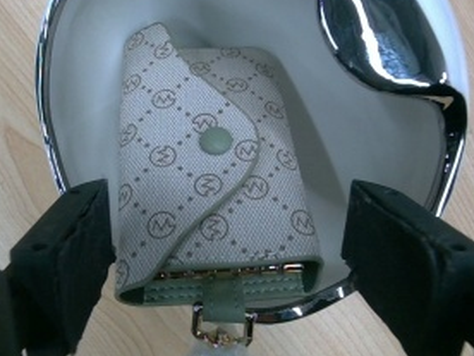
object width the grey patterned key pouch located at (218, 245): 5.8 cm
